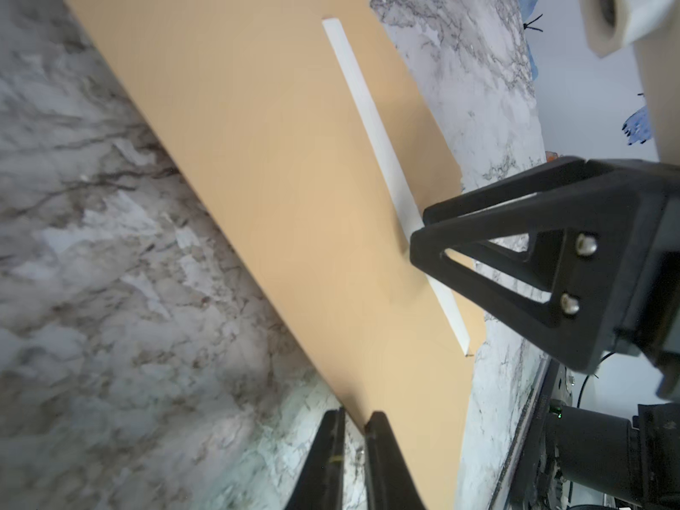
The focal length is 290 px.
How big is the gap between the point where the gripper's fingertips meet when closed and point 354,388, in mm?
14

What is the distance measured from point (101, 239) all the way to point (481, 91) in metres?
0.31

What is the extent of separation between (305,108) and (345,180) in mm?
28

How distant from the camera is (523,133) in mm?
354

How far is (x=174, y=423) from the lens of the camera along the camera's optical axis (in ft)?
0.27

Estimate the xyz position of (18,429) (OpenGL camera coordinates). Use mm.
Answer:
(-69, -35, -64)

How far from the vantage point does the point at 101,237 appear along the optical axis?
76 millimetres

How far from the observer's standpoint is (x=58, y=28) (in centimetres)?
7.5

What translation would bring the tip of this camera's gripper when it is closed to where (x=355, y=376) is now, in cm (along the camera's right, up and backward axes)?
(0.2, 0.9, -1.4)

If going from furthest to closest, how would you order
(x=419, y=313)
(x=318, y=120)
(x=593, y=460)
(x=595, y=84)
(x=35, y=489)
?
(x=595, y=84), (x=593, y=460), (x=419, y=313), (x=318, y=120), (x=35, y=489)

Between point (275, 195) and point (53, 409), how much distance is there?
0.07 m

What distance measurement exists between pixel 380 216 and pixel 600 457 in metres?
0.29

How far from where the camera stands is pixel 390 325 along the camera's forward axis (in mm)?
125

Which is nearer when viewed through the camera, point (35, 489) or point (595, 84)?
point (35, 489)

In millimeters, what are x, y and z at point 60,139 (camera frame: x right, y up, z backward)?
(-68, 26, -73)

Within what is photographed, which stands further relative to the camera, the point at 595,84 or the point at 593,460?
the point at 595,84

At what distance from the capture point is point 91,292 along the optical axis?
7.4cm

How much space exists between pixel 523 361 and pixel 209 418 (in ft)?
0.99

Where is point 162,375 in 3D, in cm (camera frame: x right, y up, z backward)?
(-4.9, -3.2, -8.2)

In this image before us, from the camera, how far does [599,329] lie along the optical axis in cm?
8.2

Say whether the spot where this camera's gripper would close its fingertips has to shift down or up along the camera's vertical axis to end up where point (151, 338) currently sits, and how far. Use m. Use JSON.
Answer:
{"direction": "up", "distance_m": 0.030}

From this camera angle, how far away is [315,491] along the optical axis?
6.1 cm

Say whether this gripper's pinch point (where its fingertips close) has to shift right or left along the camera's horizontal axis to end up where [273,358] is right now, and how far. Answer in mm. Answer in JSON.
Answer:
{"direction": "left", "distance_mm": 28}

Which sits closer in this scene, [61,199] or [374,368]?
[61,199]

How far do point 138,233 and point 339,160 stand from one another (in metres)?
0.07

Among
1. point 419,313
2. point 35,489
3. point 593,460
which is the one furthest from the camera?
point 593,460

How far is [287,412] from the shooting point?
106 mm
